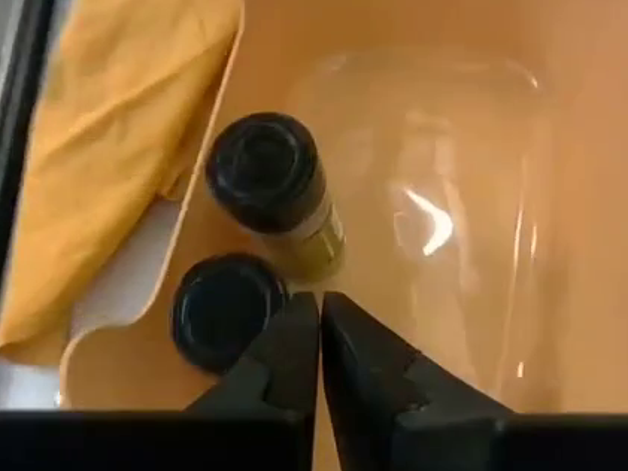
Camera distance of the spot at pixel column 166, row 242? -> approximately 30.1 cm
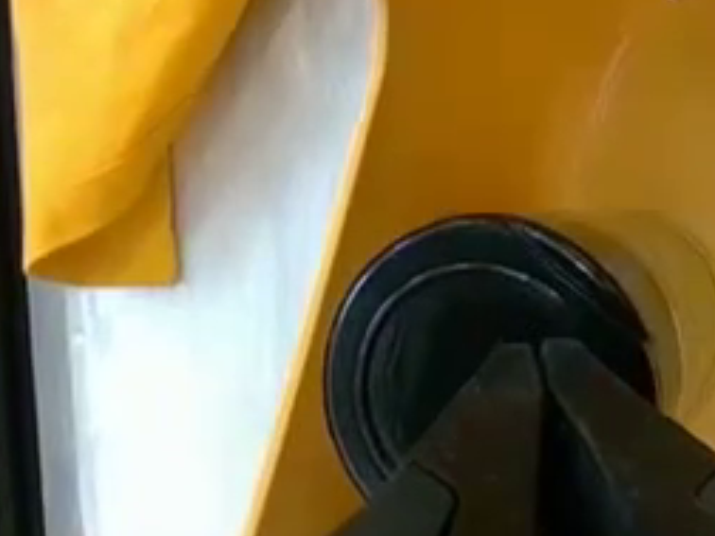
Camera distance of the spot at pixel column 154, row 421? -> approximately 26.4 cm
